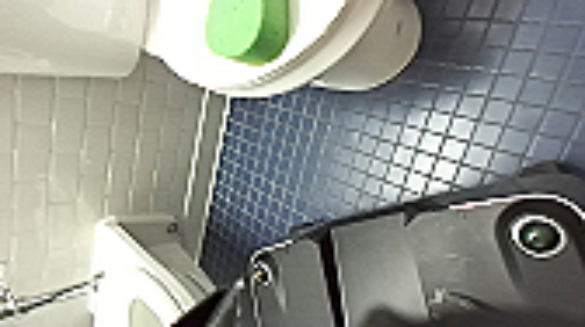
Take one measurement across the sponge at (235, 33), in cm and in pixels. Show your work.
True size ~ 11.6 cm
Opposite edges: (207, 33), (287, 33)
Apparent size = 287 - 207 = 80 px
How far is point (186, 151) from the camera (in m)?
1.155
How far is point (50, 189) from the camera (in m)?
0.862
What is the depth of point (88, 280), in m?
1.043
